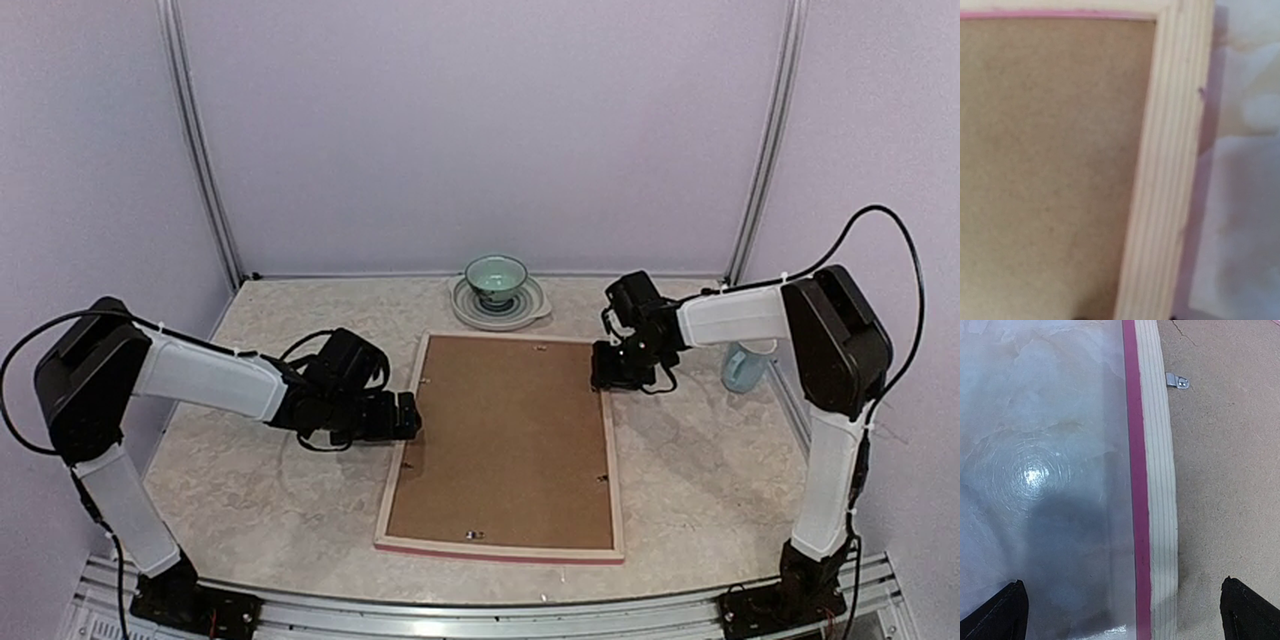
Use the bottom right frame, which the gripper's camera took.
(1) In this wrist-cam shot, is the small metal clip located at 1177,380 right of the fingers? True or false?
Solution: true
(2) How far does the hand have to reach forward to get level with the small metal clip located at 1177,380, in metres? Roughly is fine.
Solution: 0.07
